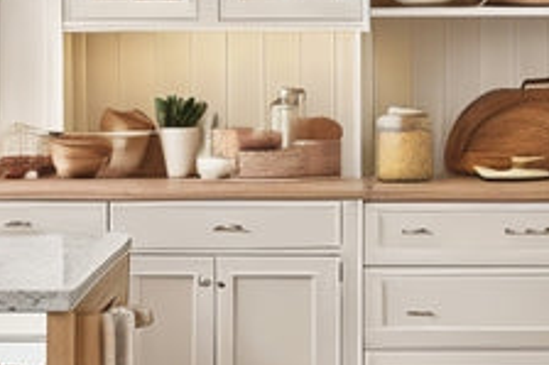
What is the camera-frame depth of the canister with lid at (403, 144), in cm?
566.8
